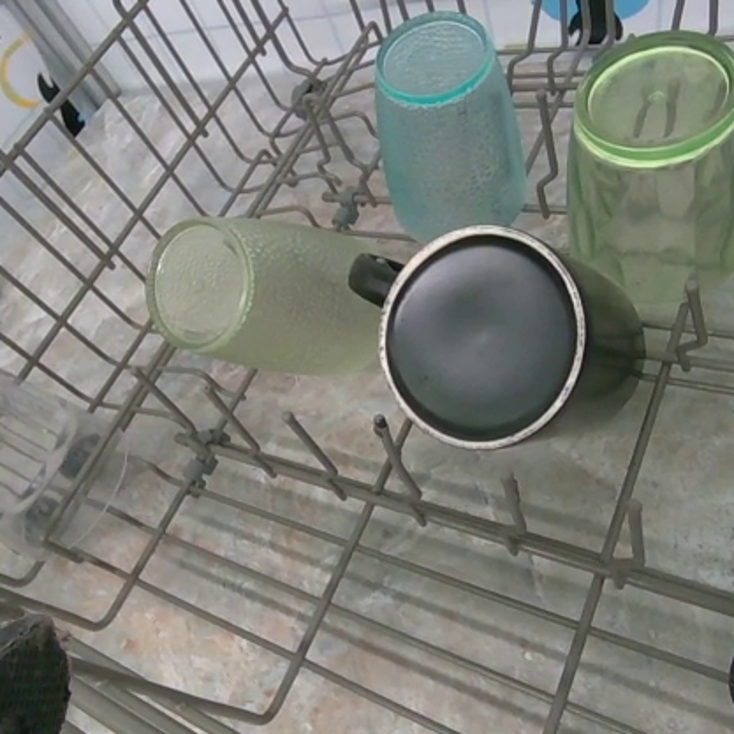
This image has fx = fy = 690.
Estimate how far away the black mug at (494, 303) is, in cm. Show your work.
Real size ≈ 7.7 cm
Endpoints: (474, 227), (530, 436)
Size in pixels = √((530 - 474)² + (436 - 227)²) = 216 px
Distance from the camera = focal length · real size / size in pixels = 690 · 7.7 / 216 = 24.6 cm
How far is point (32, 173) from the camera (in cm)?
74.4
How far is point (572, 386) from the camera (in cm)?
22.9
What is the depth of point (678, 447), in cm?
32.2
